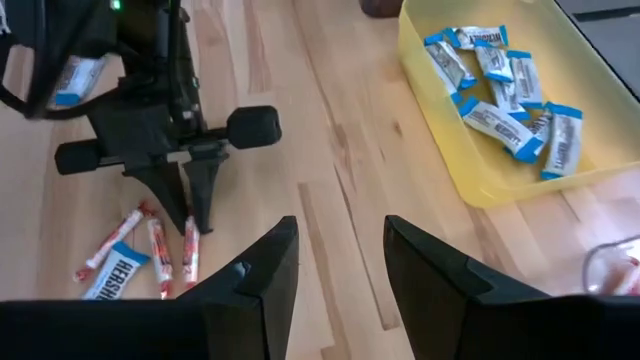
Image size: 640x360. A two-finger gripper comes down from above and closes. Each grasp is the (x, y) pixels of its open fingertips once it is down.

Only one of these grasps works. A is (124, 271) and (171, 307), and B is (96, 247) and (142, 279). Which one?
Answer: B

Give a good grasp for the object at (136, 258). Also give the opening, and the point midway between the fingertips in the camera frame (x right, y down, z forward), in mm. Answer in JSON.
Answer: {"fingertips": [[98, 241], [142, 281]], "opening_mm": 61, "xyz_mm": [-182, 76, 296]}

